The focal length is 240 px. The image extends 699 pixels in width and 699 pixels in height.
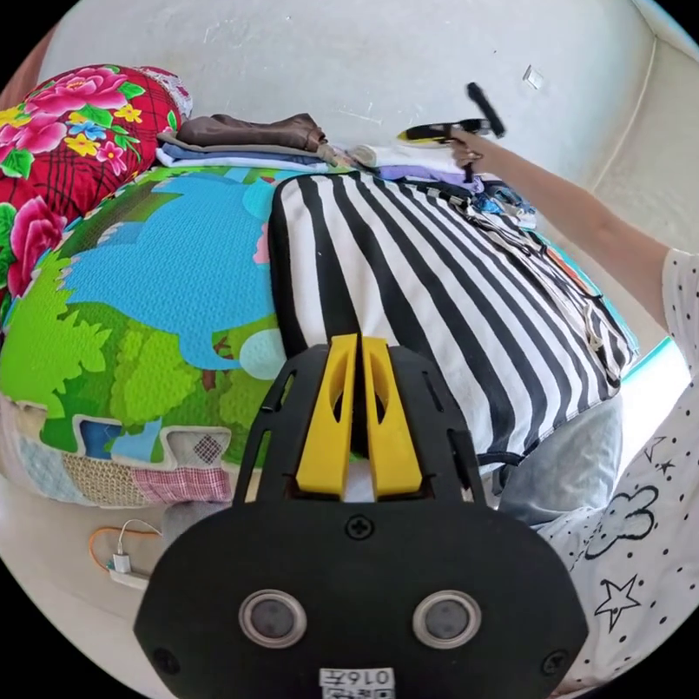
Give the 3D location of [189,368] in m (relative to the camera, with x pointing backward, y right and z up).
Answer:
(-0.211, -0.156, -0.020)

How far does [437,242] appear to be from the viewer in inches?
19.67

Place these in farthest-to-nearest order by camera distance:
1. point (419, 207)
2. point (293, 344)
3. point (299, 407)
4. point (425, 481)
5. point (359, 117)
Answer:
1. point (359, 117)
2. point (419, 207)
3. point (293, 344)
4. point (299, 407)
5. point (425, 481)

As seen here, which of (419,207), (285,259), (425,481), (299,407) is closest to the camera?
(425,481)

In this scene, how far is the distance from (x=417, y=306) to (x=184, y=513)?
0.392 meters

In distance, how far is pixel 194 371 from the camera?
21.2 centimetres

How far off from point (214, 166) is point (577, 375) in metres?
1.038

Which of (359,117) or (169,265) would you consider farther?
(359,117)

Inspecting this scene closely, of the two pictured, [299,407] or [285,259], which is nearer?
[299,407]

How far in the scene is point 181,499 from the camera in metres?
0.186

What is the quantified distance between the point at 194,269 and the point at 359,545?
1.139 feet

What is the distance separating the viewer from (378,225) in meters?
0.474

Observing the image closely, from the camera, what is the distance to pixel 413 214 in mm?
579

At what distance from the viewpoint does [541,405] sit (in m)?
0.301

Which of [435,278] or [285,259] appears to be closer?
[285,259]

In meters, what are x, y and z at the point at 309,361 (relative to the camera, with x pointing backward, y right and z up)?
(-0.103, -0.017, -0.005)

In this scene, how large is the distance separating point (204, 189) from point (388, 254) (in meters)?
0.442

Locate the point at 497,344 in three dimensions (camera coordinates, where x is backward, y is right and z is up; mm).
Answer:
(-339, 232, 6)

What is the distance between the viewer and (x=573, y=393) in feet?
1.062

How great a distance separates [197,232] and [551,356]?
0.650 meters

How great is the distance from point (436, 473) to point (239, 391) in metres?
0.200

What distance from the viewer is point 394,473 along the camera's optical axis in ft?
0.211

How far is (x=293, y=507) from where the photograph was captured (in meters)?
0.053
